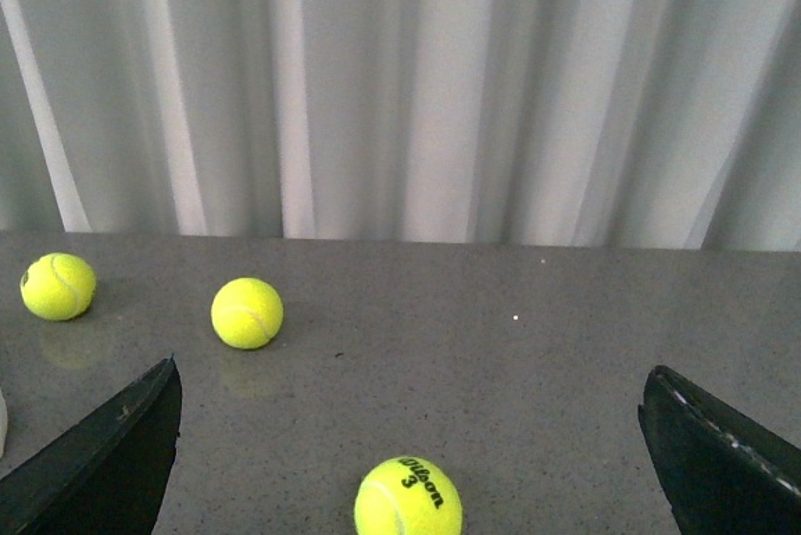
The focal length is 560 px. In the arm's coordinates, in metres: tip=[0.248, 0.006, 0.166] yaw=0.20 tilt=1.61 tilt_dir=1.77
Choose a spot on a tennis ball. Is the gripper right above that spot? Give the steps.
Tennis ball: pixel (407, 507)
Spot straight below the gripper: below the picture
Offset right in the picture ≈ 0.017 m
Offset up in the picture ≈ 0.135 m
Picture right, in the arm's axes = (cos(yaw), sin(yaw)) = (cos(0.20), sin(0.20)) = (0.980, 0.199)
Picture up, in the arm's axes = (-sin(yaw), cos(yaw)) = (-0.199, 0.980)
Move = offset right · picture right + offset up · picture up = 0.017 · (0.980, 0.199) + 0.135 · (-0.199, 0.980) = (-0.010, 0.136) m
Target = tip + move = (0.248, 0.006) + (-0.010, 0.136) = (0.238, 0.142) m
Length of the move = √((-0.010)² + 0.136²) = 0.136 m
Lined up (within 0.02 m)? 0.136 ≥ 0.02, so no
